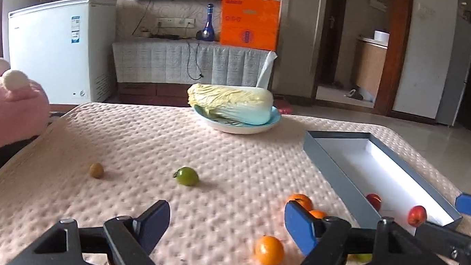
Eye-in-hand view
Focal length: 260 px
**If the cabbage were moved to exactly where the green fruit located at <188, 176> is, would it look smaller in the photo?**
no

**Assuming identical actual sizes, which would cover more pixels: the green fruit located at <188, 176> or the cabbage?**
the green fruit

